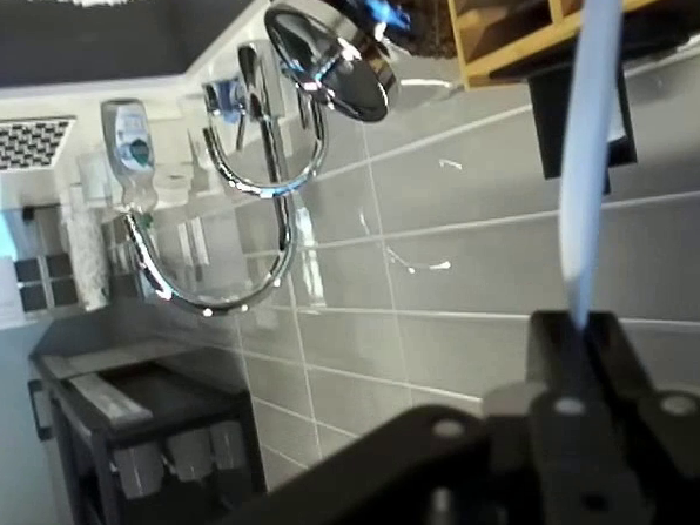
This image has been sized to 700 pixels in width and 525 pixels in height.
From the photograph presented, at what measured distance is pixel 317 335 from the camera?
56.02 inches

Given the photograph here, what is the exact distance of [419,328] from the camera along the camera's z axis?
1080 millimetres

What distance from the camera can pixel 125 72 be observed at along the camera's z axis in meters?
1.405

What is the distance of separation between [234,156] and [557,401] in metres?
1.373

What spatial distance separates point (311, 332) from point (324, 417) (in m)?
0.146

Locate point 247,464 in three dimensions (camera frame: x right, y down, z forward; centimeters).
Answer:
(-22.0, 43.7, 187.6)

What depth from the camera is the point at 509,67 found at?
0.610 meters

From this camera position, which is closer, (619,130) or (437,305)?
(619,130)

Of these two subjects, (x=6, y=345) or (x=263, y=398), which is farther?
(x=6, y=345)

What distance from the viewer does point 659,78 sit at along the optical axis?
63.3 cm

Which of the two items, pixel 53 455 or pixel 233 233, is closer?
pixel 233 233

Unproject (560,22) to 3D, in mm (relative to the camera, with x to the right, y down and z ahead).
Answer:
(130, -147, 523)

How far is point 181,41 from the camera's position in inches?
49.82

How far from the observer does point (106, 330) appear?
11.369 ft

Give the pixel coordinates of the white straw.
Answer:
(596, 87)

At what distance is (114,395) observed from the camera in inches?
88.83

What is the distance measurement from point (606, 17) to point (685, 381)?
1.857ft

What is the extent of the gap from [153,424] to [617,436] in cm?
179.1
